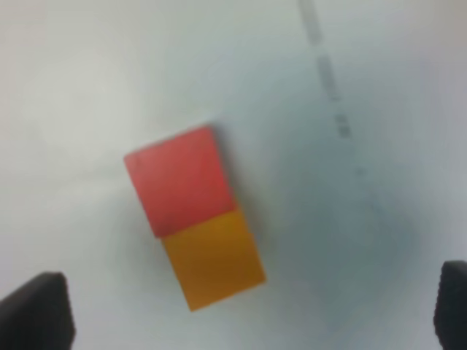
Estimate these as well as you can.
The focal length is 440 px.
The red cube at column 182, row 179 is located 85 millimeters from the end effector's fingertips.
